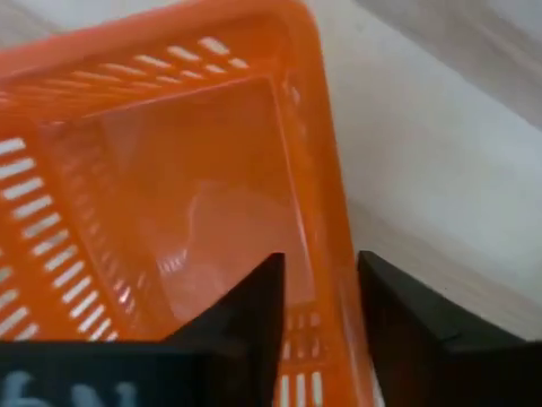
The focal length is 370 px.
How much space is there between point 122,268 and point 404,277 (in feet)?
0.488

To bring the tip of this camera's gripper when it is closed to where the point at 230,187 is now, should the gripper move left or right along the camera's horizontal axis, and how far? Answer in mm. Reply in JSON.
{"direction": "left", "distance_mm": 34}

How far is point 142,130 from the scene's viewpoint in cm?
16.1

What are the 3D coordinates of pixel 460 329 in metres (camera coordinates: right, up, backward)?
(0.032, -0.021, -0.060)

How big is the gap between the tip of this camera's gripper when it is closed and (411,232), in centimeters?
7.6

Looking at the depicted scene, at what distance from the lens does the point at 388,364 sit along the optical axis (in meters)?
0.078

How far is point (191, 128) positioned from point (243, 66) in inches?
1.52

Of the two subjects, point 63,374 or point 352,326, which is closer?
point 63,374

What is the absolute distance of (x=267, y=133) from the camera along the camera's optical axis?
157mm

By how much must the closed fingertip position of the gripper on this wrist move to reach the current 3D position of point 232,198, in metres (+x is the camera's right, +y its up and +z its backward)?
(-0.033, 0.021, -0.060)

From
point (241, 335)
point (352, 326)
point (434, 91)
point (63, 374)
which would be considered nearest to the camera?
point (63, 374)

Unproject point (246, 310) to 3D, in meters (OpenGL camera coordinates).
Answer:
(-0.004, -0.020, -0.068)

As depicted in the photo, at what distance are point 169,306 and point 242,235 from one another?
0.187 ft

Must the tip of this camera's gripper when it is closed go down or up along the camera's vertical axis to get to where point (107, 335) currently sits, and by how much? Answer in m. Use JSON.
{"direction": "down", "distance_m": 0.045}

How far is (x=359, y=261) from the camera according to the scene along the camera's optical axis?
0.321ft

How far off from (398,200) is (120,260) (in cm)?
13.8

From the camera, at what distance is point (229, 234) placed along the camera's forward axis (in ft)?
0.575

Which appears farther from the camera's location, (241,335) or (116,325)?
(116,325)

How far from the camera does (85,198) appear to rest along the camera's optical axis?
0.176 metres

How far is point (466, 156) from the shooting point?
0.150 metres

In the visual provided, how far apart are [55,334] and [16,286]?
2.6cm

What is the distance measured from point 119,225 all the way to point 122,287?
0.034m

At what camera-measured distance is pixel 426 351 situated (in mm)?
61

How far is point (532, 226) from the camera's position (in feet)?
0.519

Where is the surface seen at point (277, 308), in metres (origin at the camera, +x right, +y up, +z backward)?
(0.001, -0.023, -0.081)

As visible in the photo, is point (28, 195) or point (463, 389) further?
point (28, 195)

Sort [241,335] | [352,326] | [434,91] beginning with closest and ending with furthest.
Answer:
[241,335] < [352,326] < [434,91]
